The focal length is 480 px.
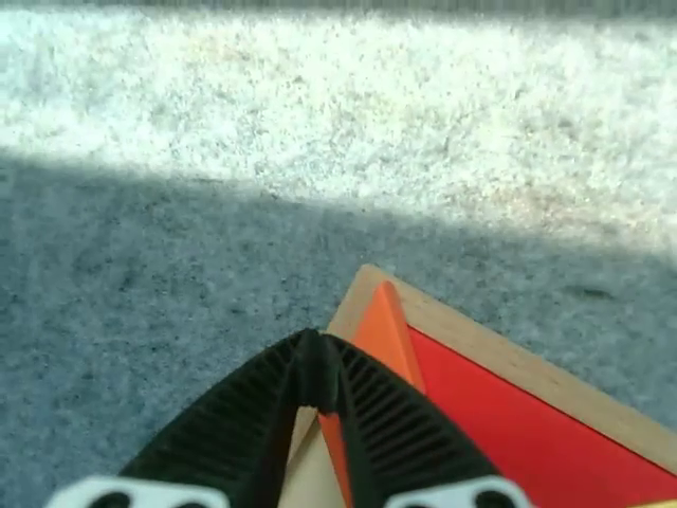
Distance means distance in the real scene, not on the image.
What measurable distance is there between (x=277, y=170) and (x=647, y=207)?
110 mm

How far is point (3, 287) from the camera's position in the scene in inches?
6.94

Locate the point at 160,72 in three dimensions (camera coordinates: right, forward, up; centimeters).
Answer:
(-6.4, 16.0, 6.1)

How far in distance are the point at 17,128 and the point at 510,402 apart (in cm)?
19.0

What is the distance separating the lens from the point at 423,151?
14.5cm

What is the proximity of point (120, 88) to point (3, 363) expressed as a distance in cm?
11.1

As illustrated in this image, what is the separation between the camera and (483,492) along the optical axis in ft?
0.252

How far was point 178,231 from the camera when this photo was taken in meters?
0.162

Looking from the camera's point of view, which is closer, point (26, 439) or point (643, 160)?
point (643, 160)

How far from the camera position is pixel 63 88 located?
0.546 ft

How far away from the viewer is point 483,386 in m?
0.138

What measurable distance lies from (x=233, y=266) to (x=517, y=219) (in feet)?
0.300

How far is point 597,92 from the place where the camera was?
135 millimetres

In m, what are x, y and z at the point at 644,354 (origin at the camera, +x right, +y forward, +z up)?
(0.084, 0.137, -0.029)

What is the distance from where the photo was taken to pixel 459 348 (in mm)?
139

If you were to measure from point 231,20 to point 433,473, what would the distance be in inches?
5.66

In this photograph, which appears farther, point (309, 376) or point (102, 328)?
point (102, 328)

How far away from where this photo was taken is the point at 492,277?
14.4 cm

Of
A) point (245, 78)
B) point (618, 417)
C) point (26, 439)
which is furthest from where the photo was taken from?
point (26, 439)

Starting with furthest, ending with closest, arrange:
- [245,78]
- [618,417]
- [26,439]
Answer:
1. [26,439]
2. [245,78]
3. [618,417]

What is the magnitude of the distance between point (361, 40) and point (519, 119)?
5.3cm

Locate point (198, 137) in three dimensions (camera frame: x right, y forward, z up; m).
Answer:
(-0.051, 0.158, 0.039)

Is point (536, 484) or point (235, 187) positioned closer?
point (536, 484)
